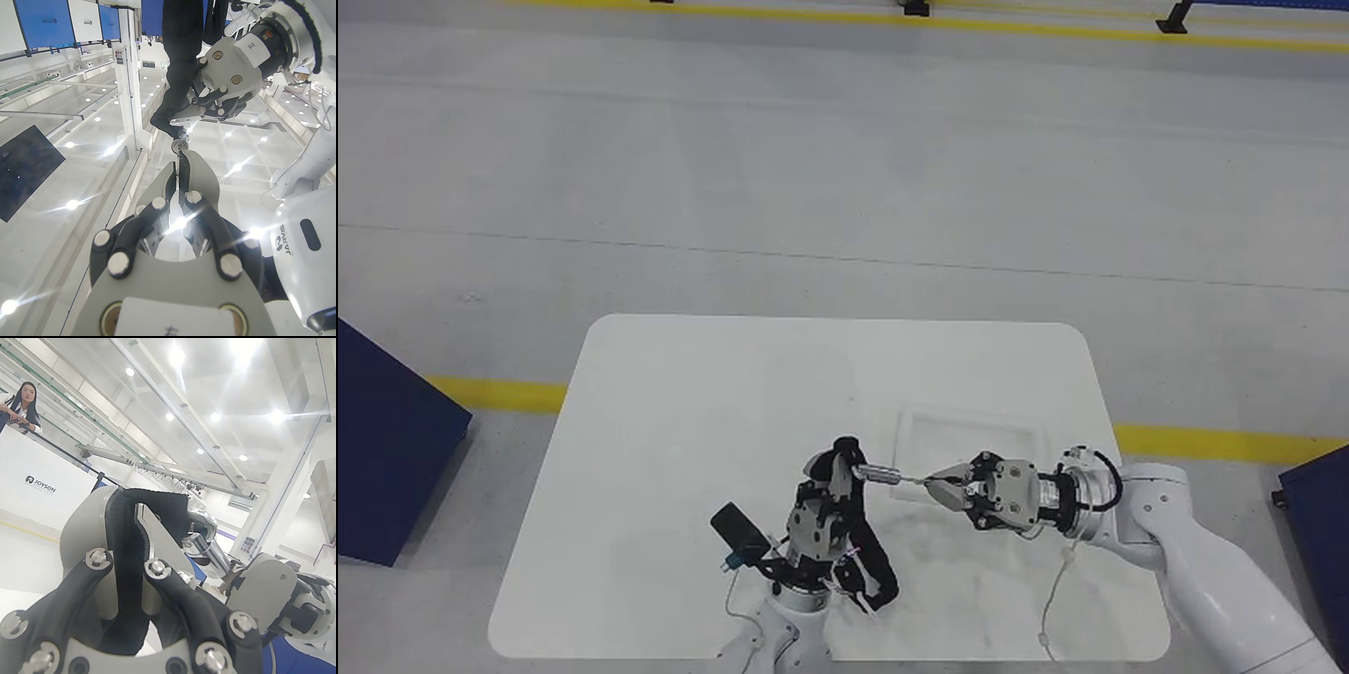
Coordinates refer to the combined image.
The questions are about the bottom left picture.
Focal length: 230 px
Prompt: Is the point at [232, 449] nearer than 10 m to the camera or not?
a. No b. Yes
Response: b

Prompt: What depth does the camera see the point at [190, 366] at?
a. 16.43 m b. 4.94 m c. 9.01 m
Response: b

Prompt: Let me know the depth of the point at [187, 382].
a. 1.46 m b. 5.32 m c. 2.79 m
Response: b

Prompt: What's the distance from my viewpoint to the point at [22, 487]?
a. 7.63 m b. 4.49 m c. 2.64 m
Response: c

